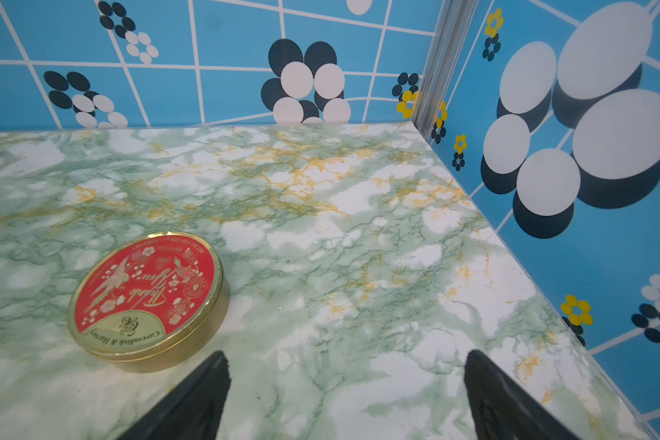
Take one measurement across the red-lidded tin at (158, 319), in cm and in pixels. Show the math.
True span ≈ 10.1 cm
Opposite edges: (118, 249), (182, 360)
Apparent span = √((182 − 118)² + (360 − 249)²) = 128 px
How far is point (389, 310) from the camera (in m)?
0.25
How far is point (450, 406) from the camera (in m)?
0.20
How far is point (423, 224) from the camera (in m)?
0.33
